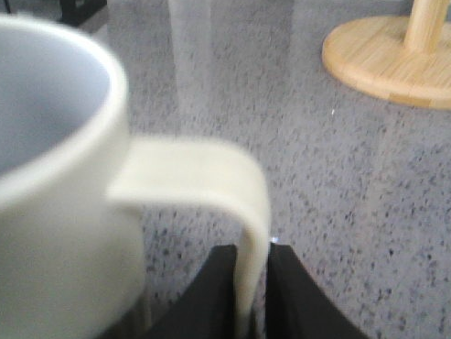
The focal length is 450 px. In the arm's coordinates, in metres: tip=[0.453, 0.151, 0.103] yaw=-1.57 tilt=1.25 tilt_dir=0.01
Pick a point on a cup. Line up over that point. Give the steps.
Cup: at (34, 188)
Going straight down, the gripper lands at: (259, 291)
Offset right in the image: about -0.031 m
Offset up in the image: about -0.022 m (measured parallel to the ground, though from here the point appears above the landing spot)
Image right, in the arm's axes = (cos(yaw), sin(yaw)) = (cos(-1.57), sin(-1.57)) = (0.001, -1.000)
Image up, in the arm's axes = (-sin(yaw), cos(yaw)) = (1.000, 0.001)
Move = offset right * image right + offset up * image up = -0.031 * (0.001, -1.000) + (-0.022) * (1.000, 0.001) = (-0.022, 0.031) m
Target = tip + move = (0.453, 0.151) + (-0.022, 0.031) = (0.431, 0.182) m
Length of the move = sqrt((-0.022)^2 + 0.031^2) = 0.038 m
Already lined up (within 0.02 m)? 0.038 >= 0.02, so no
